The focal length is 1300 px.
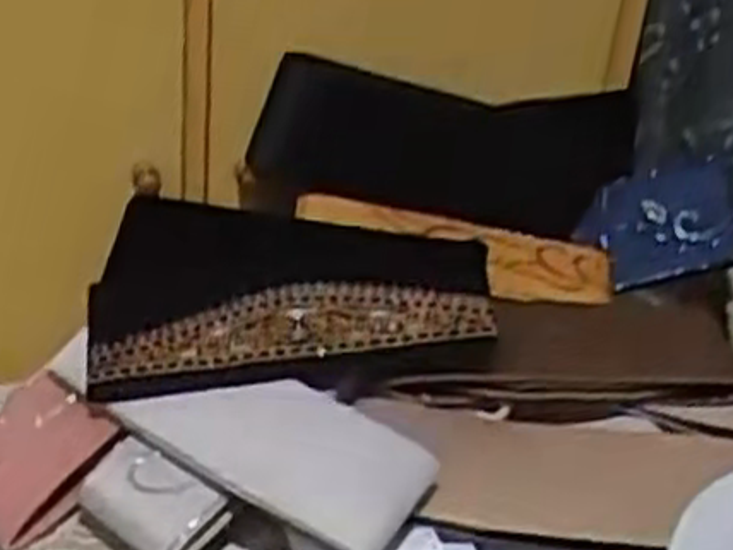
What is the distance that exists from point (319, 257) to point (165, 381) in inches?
5.79

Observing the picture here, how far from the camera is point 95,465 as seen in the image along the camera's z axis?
0.920 metres

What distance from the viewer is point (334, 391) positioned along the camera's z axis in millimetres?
934

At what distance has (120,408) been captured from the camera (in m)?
0.909

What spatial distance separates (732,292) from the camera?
118.5cm

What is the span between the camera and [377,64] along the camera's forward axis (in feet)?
3.403

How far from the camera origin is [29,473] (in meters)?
0.947

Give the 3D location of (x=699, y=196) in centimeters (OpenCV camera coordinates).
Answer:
(29.7, -7.0, 118.6)

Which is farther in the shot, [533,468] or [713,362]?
[713,362]

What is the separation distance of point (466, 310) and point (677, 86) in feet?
1.662

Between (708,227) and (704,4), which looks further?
(704,4)

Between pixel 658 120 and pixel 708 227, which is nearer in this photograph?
pixel 708 227

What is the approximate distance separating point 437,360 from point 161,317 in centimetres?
20.1

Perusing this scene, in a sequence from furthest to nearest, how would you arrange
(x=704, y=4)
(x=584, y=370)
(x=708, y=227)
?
(x=704, y=4) > (x=708, y=227) > (x=584, y=370)

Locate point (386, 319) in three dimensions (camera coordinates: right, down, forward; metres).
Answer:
(0.014, 0.031, 0.918)

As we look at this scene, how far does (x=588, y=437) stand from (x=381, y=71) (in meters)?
0.335

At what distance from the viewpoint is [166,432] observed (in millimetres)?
897

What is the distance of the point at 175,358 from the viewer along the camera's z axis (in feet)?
2.986

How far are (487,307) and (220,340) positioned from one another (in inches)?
7.73

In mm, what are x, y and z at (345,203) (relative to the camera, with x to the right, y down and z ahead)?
(-17, -57, 1025)

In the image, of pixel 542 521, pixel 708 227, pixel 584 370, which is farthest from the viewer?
pixel 708 227

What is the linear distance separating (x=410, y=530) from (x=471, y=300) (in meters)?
0.178

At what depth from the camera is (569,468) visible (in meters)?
0.916
